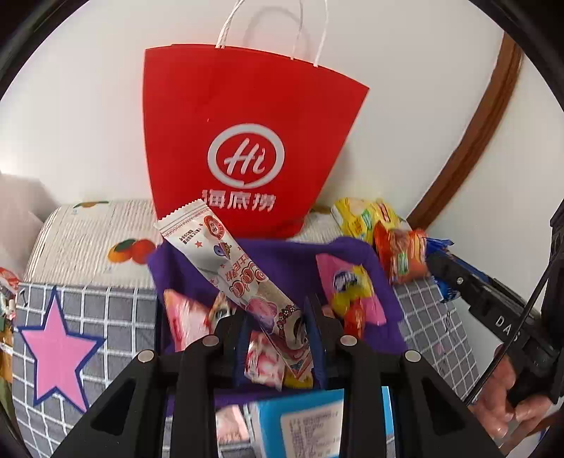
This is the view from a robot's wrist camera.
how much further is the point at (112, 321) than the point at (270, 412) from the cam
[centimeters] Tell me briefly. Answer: 4.7 cm more distance.
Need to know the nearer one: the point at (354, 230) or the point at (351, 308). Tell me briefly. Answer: the point at (351, 308)
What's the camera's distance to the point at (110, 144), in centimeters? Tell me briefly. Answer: 24.5 cm, roughly.
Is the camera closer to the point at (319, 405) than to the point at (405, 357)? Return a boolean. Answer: False
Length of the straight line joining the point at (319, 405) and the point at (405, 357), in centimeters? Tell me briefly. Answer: It's about 15.6 cm.
